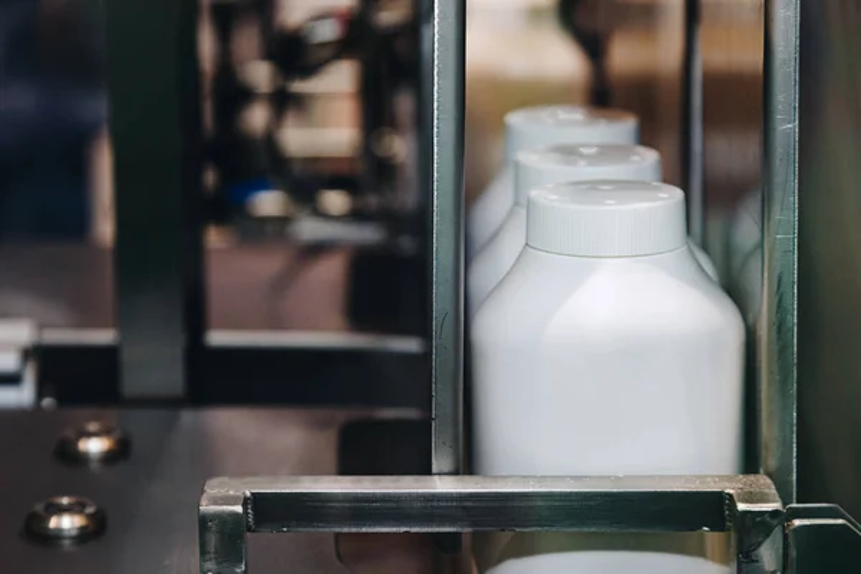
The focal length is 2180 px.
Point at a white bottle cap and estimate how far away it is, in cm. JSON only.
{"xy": [606, 218], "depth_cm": 64.8}
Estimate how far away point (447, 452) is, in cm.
65.6
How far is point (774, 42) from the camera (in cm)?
64.5
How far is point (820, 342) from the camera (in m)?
0.68
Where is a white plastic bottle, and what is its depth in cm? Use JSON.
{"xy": [543, 175], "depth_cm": 73.2}
